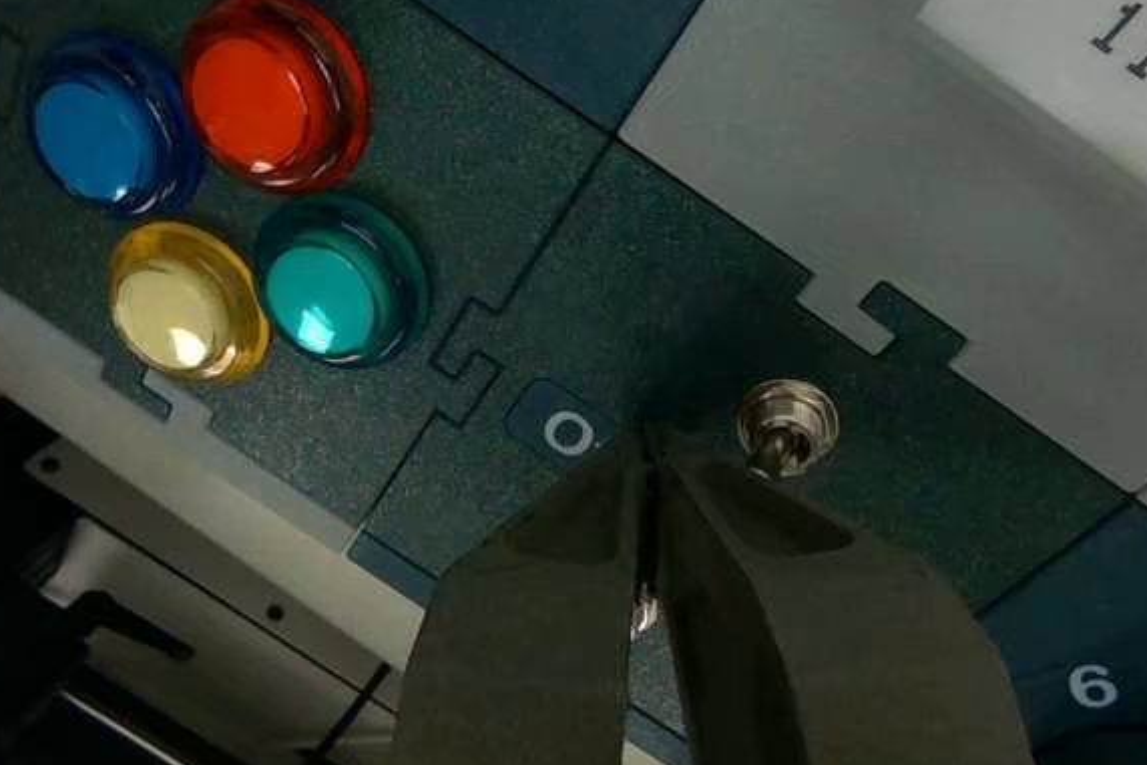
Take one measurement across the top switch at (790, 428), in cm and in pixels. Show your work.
Actual span ≈ 1.7 cm
Edge pixels: (736, 428), (838, 428)
Span in pixels = 838 - 736 = 102 px
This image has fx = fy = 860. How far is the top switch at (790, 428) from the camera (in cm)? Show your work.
Depth = focal length × actual span / span in pixels = 860 × 1.7 / 102 = 14.3 cm
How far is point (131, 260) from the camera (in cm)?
15.6
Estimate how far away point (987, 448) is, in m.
0.136
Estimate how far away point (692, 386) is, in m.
0.144
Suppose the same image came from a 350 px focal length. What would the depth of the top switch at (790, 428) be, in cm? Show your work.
Depth = focal length × actual span / span in pixels = 350 × 1.7 / 102 = 5.8 cm
